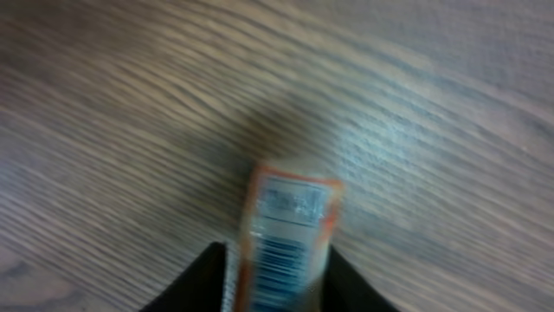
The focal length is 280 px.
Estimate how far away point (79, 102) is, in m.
0.136
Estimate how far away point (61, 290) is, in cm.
13.4
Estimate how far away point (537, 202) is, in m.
0.119
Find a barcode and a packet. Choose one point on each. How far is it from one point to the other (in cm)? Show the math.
Barcode: at (281, 254), depth ≈ 7.4 cm
Packet: at (291, 211), depth ≈ 7.5 cm
Offset across the image ≈ 1.2 cm
Depth offset = 7.5 − 7.4 = 0.1 cm
Straight-line distance = √(offset across the image² + depth offset²) = √(1.2² + 0.1²) = 1.2 cm
